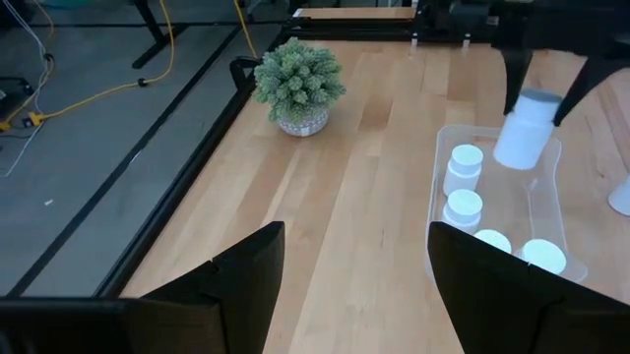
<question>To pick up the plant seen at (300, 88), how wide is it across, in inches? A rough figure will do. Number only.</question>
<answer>5</answer>
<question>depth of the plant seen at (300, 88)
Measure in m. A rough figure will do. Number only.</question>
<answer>0.49</answer>
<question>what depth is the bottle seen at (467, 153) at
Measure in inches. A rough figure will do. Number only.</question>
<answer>16</answer>
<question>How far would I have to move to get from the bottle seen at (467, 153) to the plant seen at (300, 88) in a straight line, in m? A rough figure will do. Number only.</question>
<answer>0.26</answer>
